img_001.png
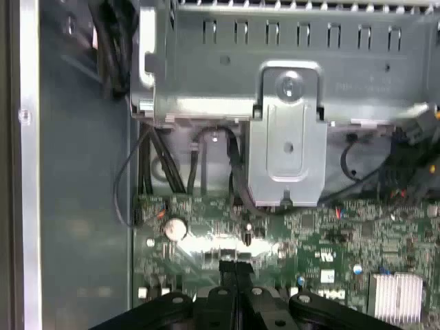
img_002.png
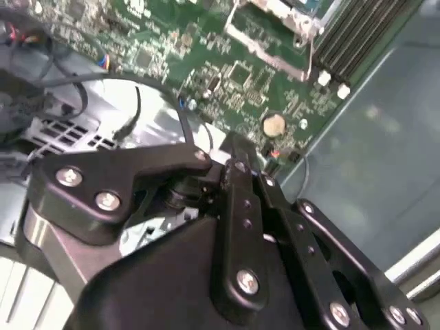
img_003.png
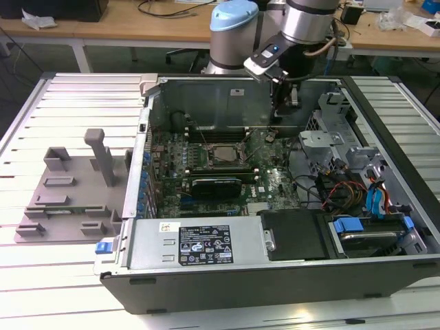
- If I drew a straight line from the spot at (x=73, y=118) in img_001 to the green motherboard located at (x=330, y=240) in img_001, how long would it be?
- 0.240 metres.
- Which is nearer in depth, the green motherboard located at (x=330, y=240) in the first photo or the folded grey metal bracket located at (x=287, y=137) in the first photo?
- The folded grey metal bracket.
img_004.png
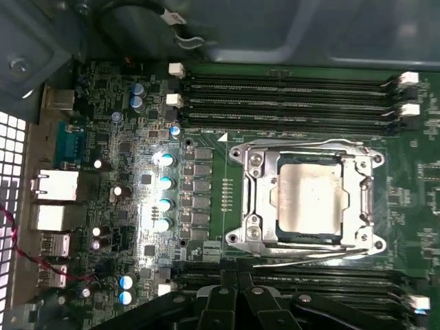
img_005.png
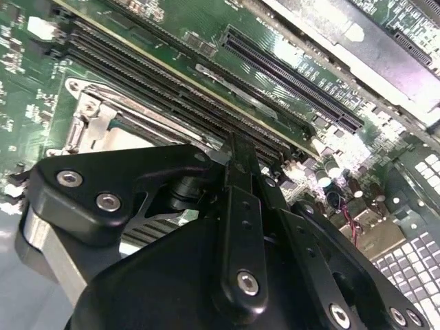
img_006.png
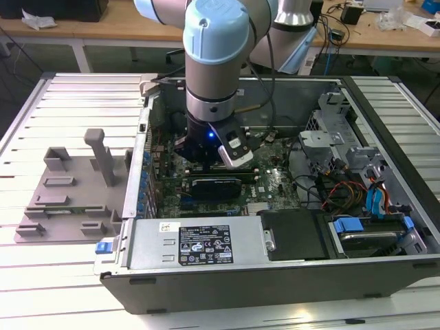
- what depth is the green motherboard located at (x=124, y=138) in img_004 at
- 0.186 metres.
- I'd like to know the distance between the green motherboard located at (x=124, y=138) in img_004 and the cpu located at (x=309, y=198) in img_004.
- 0.129 metres.
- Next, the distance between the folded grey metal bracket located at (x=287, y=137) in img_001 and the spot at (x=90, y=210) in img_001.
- 0.130 metres.
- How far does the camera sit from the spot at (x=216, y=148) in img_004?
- 0.185 metres.
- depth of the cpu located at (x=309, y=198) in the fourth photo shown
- 0.173 metres.
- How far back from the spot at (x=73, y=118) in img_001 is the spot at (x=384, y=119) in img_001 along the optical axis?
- 0.037 metres.
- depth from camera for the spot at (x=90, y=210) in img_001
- 0.164 metres.
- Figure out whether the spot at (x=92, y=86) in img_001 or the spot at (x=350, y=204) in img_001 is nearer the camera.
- The spot at (x=92, y=86) in img_001.
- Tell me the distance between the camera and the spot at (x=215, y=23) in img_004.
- 0.156 metres.
